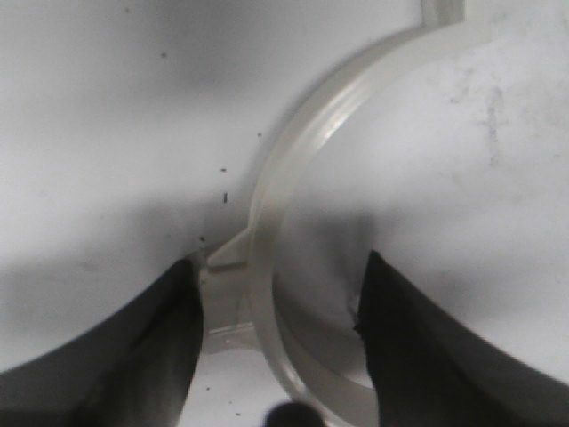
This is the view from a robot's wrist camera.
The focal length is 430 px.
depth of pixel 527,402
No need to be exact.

About 6 cm.

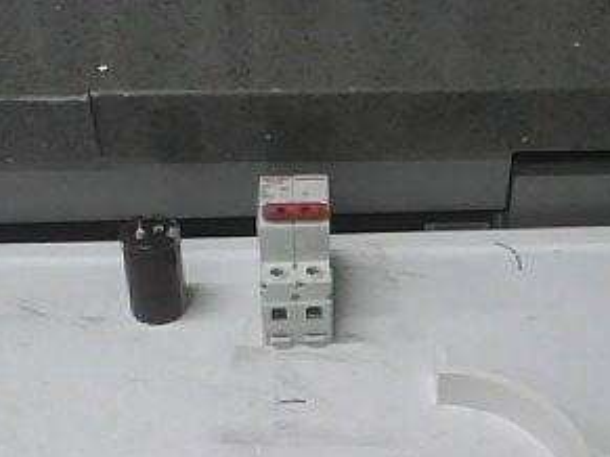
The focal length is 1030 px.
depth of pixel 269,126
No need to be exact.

About 54 cm.

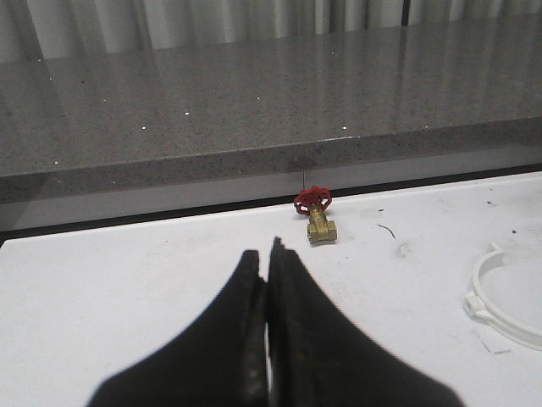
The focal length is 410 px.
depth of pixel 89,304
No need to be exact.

About 46 cm.

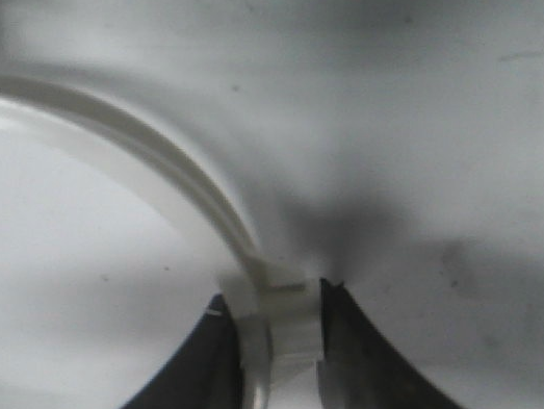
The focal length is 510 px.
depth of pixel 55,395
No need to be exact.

About 15 cm.

